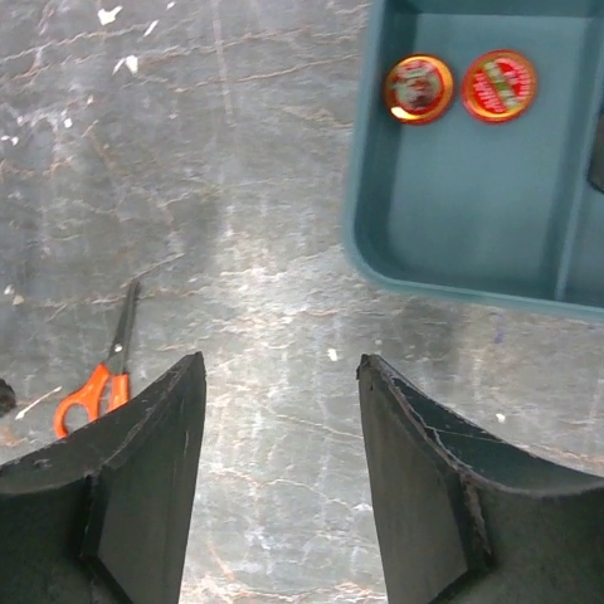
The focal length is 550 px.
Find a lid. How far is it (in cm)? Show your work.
Pixel: (420, 76)
Endpoints: (415, 124), (423, 55)
Span in the image = sqrt((423 - 415)^2 + (124 - 55)^2) = 69 px
True span: about 2.6 cm
Depth = focal length * true span / span in the image = 550 * 2.6 / 69 = 20.7 cm
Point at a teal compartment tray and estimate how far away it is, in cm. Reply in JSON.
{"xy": [483, 225], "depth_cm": 21.2}
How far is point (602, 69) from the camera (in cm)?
17.8
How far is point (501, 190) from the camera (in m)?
0.210
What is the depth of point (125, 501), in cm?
7.3
